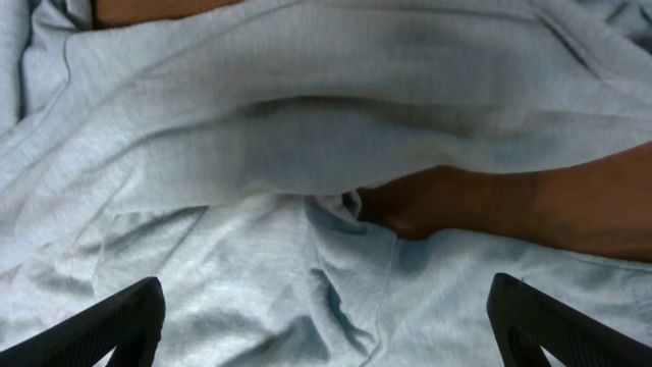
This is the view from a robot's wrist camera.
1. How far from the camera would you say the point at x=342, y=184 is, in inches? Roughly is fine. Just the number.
6
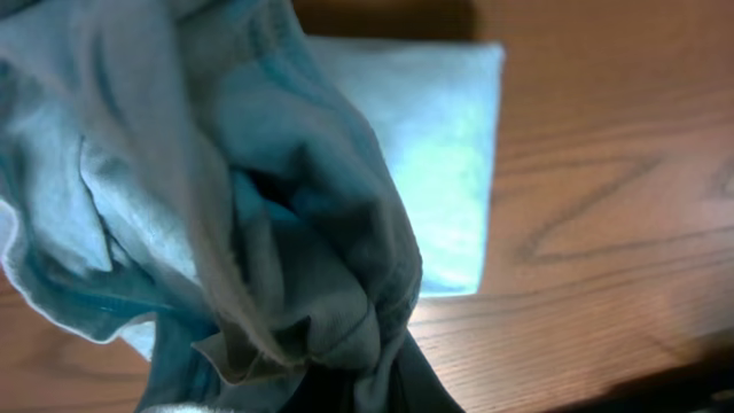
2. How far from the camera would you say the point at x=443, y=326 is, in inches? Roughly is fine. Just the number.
10
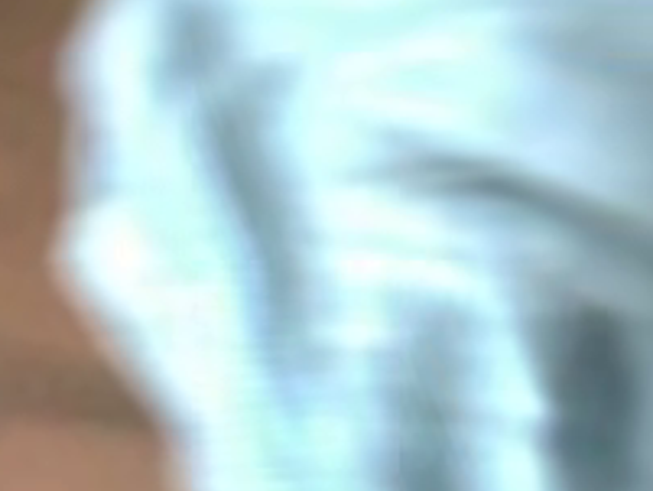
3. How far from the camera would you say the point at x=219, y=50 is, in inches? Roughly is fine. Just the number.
8
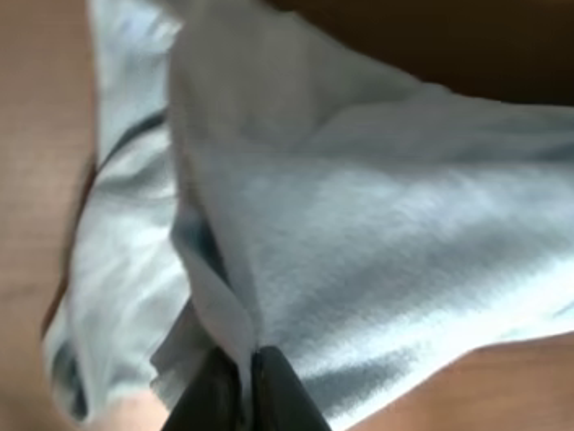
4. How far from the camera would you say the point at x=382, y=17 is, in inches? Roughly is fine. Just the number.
9
